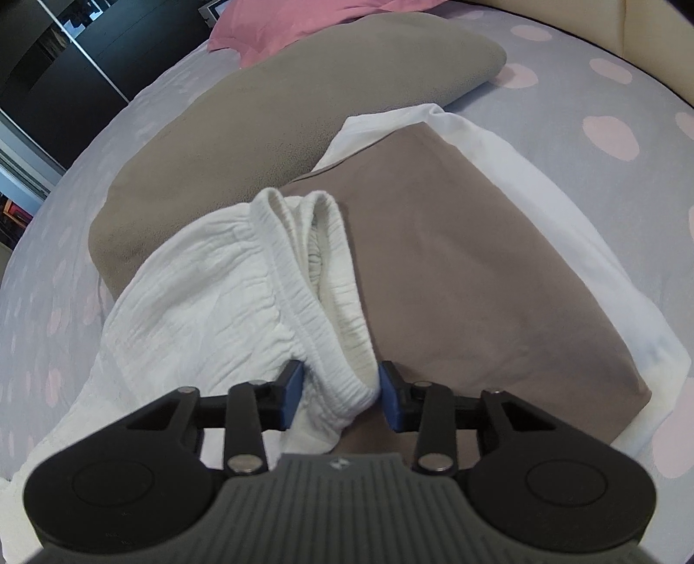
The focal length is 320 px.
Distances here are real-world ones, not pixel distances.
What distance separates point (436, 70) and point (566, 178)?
0.556 ft

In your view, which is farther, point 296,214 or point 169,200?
point 169,200

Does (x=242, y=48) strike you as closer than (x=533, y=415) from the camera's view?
No

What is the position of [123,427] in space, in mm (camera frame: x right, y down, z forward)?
(-53, 33, 61)

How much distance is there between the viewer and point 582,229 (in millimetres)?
162

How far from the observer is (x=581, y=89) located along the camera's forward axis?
10.07 inches

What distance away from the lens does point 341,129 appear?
0.264 m

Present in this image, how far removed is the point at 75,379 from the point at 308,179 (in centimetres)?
43.4

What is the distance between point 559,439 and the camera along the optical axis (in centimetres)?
5.7

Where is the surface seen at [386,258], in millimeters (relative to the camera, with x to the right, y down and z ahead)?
(24, -19, 179)

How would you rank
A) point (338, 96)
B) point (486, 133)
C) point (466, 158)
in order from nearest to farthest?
1. point (466, 158)
2. point (486, 133)
3. point (338, 96)

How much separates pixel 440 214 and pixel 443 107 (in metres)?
0.187

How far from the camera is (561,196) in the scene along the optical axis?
0.173m

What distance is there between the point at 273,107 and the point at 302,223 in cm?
20.3

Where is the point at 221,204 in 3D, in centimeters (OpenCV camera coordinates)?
(-11.0, -8.0, 27.2)

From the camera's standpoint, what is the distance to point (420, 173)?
0.191 meters

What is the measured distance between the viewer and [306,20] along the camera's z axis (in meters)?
0.379

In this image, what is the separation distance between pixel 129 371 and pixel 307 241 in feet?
0.653

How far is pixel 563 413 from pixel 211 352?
18.7 cm

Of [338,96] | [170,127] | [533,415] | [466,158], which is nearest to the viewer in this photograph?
[533,415]

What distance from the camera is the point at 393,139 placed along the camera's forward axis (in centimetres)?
21.4

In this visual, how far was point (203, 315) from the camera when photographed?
0.613 ft

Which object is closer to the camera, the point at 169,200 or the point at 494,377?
the point at 494,377
